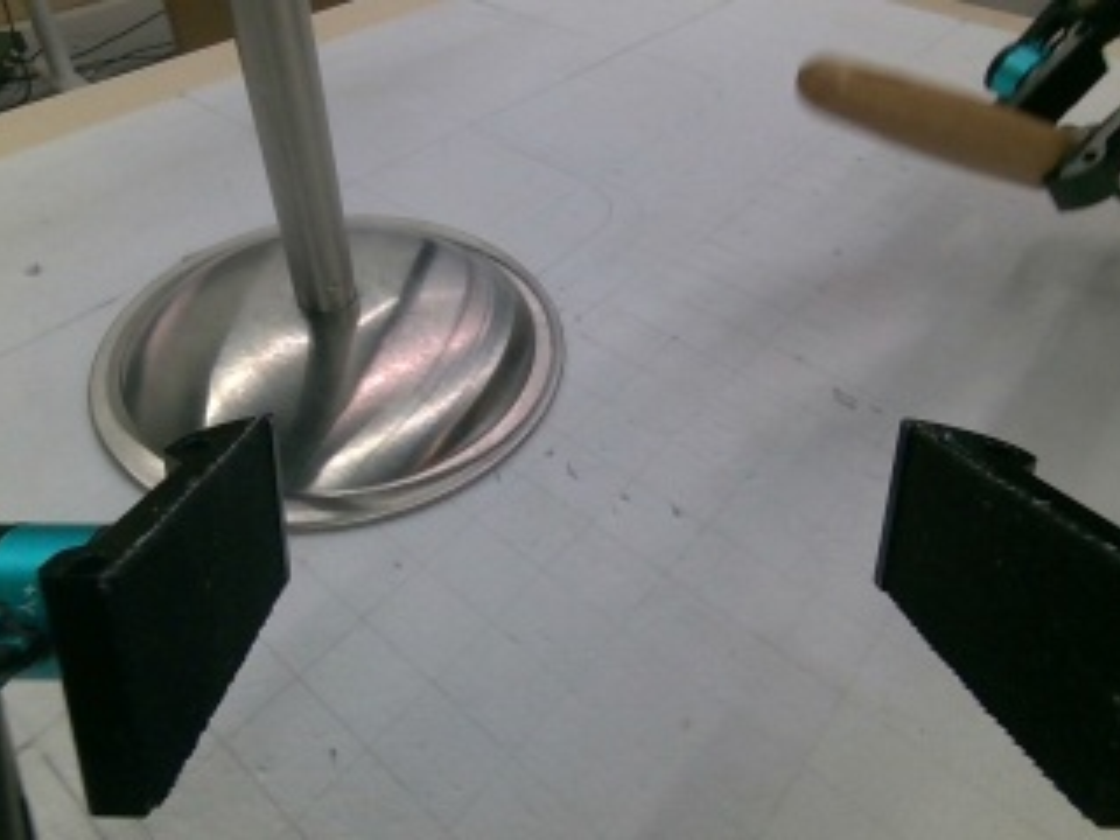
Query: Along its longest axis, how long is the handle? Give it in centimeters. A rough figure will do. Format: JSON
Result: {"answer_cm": 8}
